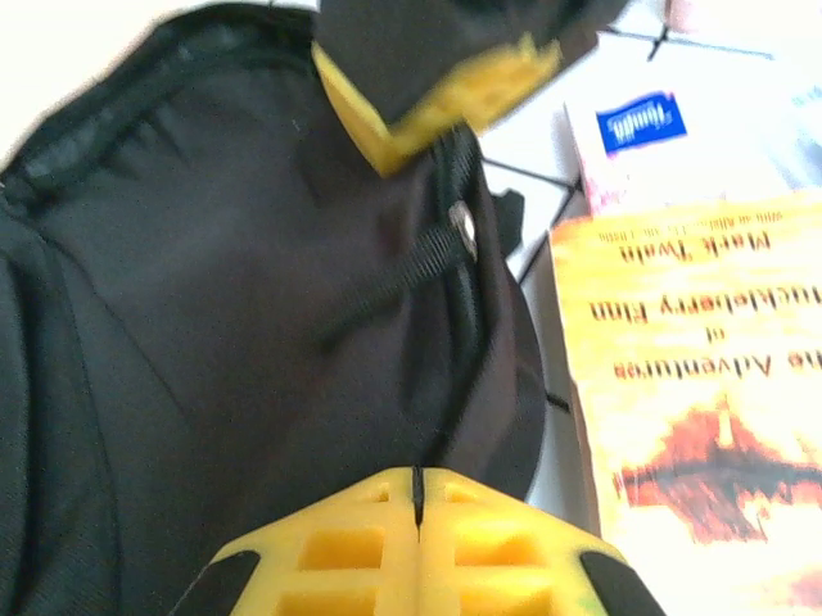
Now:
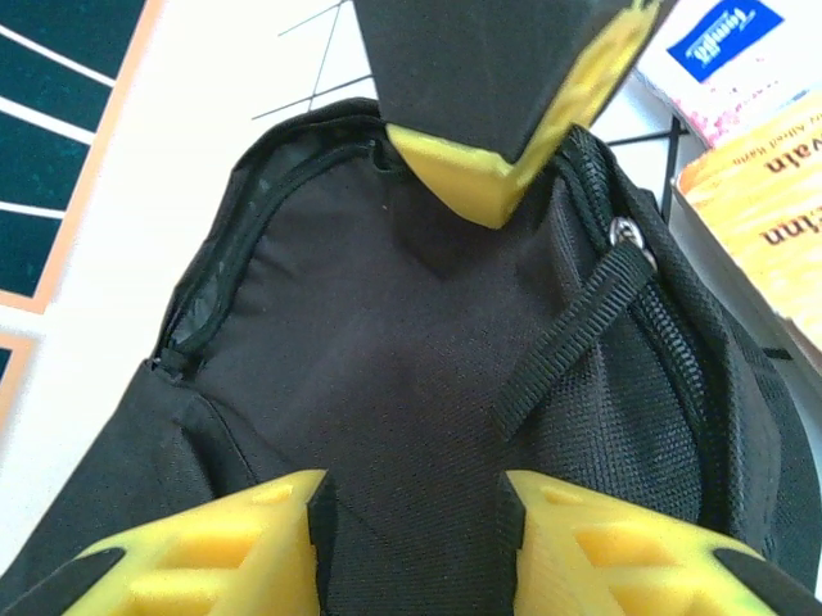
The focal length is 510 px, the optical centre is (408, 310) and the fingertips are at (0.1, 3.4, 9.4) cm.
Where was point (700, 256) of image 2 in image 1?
[542, 303]
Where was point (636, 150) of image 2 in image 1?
[541, 188]
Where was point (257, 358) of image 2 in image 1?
[116, 219]
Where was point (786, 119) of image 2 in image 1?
[651, 219]
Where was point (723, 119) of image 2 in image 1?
[609, 196]
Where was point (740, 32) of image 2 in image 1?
[655, 129]
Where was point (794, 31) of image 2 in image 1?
[688, 148]
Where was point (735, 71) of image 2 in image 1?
[635, 159]
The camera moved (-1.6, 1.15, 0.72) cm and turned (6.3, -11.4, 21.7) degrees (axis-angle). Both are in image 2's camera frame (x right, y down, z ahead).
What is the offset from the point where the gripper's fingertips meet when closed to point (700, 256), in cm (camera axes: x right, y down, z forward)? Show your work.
Match in image 1: (542, 303)
Lens distortion: too large to triangulate
Depth ≈ 20.9 cm
Right of the camera ≈ 12.1 cm
Down from the camera ≈ -2.3 cm
Offset = (right, down, depth) - fingertips = (12.1, -2.3, 20.9) - (0.1, 3.4, 9.4) = (12.0, -5.7, 11.5) cm
Between the fingers? no
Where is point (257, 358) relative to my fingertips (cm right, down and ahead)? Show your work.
Match in image 1: (116, 219)
Lens distortion: too large to triangulate
Depth ≈ 26.3 cm
Right of the camera = (x - centre x) · depth / focal length = (257 - 408) · 26.3 / 510 = -7.8 cm
Down from the camera = (y - centre y) · depth / focal length = (358 - 310) · 26.3 / 510 = 2.5 cm
Offset = (right, down, depth) - fingertips = (-7.8, 2.5, 26.3) - (0.1, 3.4, 9.4) = (-7.9, -0.9, 16.9) cm
Between the fingers? no
